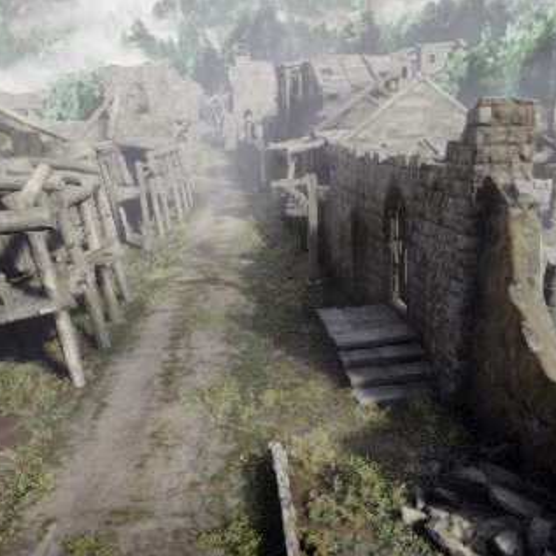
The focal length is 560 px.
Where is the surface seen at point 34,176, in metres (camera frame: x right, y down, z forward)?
(-6.68, -2.72, 15.76)

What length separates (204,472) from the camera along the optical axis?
37.1 ft

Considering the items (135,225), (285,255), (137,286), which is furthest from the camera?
(135,225)

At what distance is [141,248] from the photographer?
32617 millimetres

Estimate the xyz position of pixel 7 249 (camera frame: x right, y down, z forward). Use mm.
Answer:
(-8299, -796, 17461)

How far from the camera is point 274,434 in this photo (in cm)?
1288

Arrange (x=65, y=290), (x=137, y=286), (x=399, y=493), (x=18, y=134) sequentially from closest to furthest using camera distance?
(x=399, y=493)
(x=65, y=290)
(x=18, y=134)
(x=137, y=286)

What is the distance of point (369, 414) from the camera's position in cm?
1308

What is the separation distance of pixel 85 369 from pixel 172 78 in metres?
68.4

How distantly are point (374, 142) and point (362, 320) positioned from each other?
15701mm

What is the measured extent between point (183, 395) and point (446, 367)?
647 cm

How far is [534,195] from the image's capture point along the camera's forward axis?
1093 centimetres

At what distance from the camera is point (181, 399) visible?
13919mm

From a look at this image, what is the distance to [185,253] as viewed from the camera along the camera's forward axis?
29.6m

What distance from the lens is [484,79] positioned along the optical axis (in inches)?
1591

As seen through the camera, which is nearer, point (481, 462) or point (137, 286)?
point (481, 462)

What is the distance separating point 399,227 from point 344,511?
9.91m

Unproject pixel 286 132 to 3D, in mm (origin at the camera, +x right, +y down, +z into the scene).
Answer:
(794, -12776, 51746)

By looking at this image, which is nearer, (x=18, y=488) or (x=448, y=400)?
(x=18, y=488)

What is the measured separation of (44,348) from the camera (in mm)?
18050

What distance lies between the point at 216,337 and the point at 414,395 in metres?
6.80

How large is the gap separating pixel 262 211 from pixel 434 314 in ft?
97.0

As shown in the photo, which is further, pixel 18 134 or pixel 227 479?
pixel 18 134
